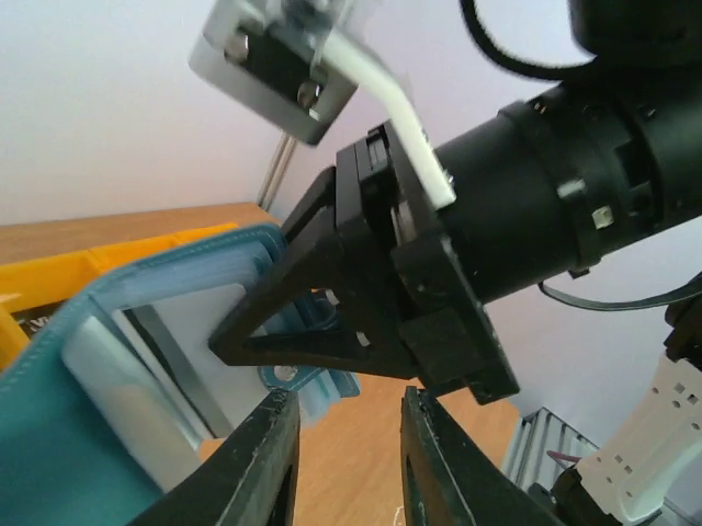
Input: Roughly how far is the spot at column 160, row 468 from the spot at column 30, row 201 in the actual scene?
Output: Straight line: 58.3 cm.
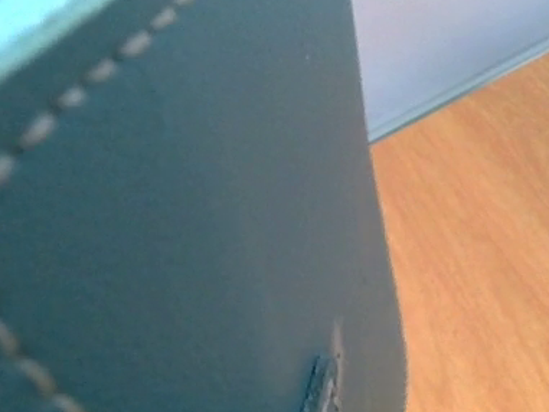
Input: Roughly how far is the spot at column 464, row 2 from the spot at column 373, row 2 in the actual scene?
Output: Straight line: 11.2 cm.
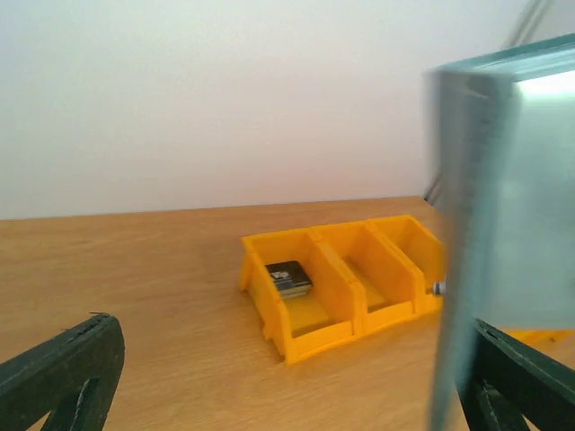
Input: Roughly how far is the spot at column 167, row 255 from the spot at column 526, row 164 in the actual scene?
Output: Straight line: 52.2 cm.
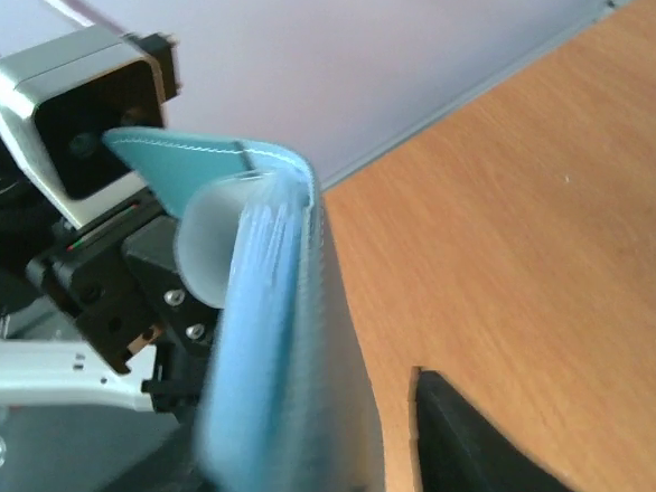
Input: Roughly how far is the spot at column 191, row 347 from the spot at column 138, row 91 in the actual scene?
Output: Straight line: 10.1 cm.
